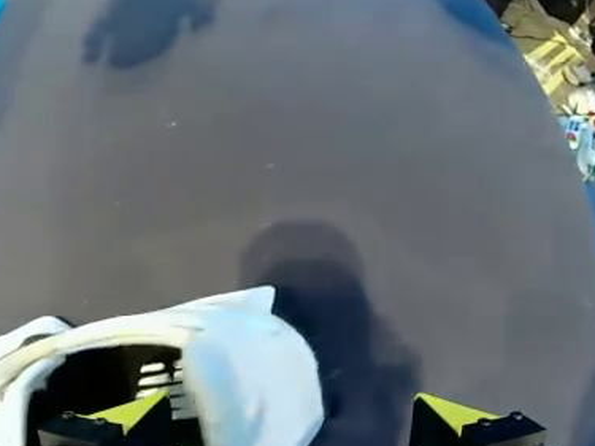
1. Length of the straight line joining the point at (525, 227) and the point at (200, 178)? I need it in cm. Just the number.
22.1
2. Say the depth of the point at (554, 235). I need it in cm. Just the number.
19.4
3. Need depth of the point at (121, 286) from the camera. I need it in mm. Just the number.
186
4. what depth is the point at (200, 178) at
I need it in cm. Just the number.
20.4
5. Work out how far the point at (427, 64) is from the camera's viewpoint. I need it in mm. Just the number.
231
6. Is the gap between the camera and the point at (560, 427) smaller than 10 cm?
nope
